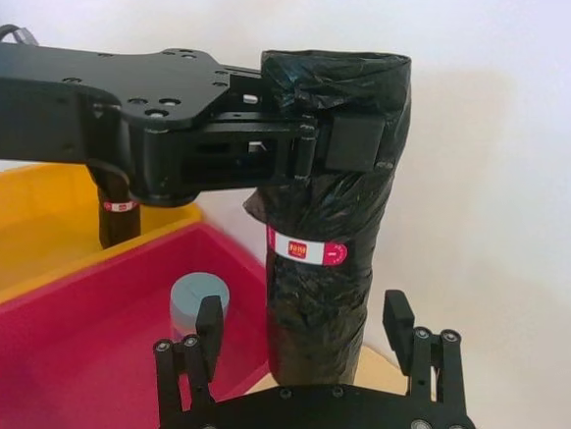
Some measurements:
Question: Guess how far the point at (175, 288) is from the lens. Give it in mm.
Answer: About 321 mm

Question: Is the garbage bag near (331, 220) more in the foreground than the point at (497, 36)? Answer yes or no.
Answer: Yes

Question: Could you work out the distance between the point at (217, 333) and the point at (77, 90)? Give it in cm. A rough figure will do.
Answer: About 10 cm

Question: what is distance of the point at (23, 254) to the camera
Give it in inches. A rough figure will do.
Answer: About 16 in

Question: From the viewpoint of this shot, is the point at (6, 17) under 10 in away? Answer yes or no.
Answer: No

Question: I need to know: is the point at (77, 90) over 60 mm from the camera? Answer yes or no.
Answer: Yes

